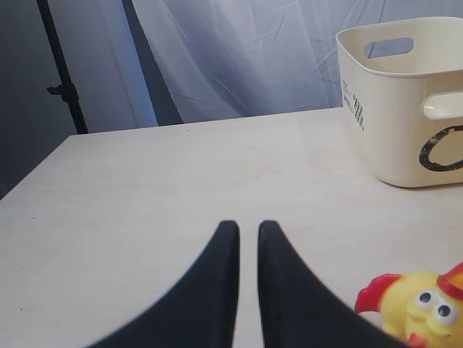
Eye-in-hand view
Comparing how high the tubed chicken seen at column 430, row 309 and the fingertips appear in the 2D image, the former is lower.
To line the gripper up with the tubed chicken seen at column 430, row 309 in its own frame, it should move 111 millimeters to the right and 103 millimeters down.
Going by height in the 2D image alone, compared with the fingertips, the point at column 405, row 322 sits lower.
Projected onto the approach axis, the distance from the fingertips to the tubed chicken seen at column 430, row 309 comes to 83 millimeters.
